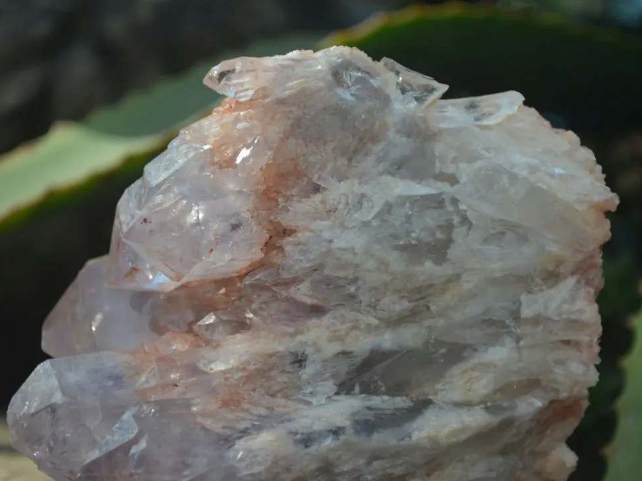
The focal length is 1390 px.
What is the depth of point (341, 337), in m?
0.265
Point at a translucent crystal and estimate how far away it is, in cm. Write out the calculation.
Position in the image: (331, 315)
Edge pixels: (13, 442), (612, 196)
Size in the image = √((612 - 13)² + (442 - 196)²) = 648 px
Actual size ≈ 12.5 cm
Depth = focal length · actual size / size in the image = 1390 · 12.5 / 648 = 26.8 cm
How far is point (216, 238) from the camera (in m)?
0.260
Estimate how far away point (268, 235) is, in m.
0.263
